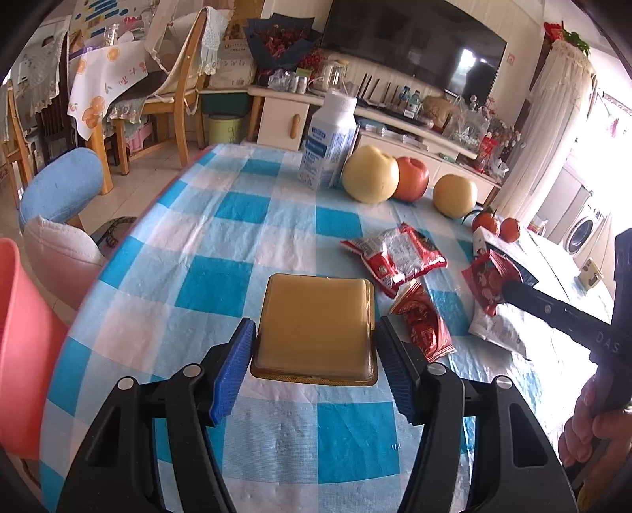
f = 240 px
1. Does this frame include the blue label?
yes
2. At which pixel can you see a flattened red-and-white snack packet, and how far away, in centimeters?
<395, 256>, 23.4 centimeters
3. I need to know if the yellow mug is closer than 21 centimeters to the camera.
not in this picture
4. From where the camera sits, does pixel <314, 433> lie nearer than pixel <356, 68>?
yes
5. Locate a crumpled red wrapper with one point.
<425, 324>
